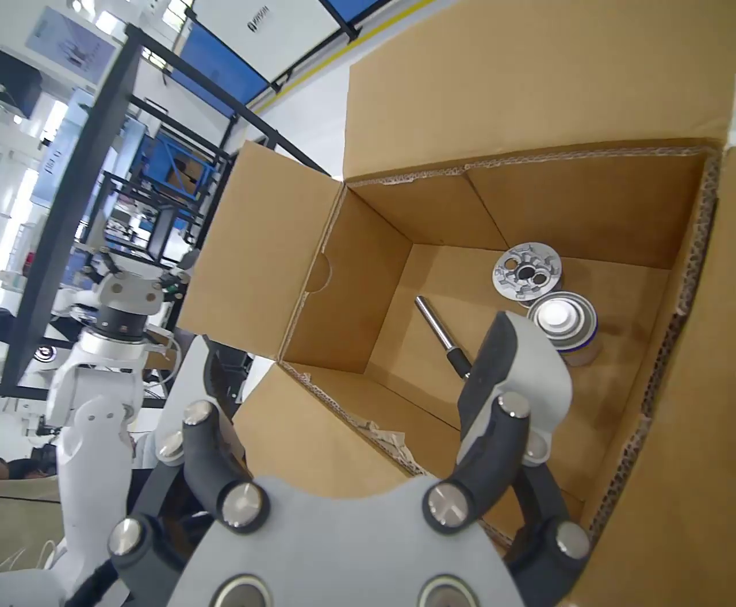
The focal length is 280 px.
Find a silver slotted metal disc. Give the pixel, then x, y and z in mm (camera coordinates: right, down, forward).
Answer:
(527, 271), at (159, -33, 258)

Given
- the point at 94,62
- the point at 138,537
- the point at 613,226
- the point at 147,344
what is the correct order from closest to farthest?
the point at 138,537
the point at 613,226
the point at 147,344
the point at 94,62

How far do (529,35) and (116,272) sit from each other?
0.474m

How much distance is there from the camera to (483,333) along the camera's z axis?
324 mm

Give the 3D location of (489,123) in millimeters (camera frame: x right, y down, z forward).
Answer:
(95, -135, 193)

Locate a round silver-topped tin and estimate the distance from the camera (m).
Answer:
[560, 323], 0.192 m

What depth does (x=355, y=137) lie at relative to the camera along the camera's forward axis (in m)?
0.301

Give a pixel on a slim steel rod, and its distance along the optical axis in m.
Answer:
(436, 329), 0.350 m

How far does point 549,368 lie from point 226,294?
12.17 inches

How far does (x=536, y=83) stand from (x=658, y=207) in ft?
0.379

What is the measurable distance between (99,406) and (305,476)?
0.953ft

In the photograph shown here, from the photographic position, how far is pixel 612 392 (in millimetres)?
232

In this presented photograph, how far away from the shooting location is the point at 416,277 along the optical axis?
41.1 cm

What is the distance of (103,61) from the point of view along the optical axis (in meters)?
2.339

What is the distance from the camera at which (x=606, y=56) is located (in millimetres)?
137

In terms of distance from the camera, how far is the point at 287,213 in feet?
1.036

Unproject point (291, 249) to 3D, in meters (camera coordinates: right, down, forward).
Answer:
(-0.080, -0.066, 0.321)

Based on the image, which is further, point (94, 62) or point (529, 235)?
point (94, 62)

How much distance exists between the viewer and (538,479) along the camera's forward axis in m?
0.076

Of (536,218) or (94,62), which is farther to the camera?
(94,62)
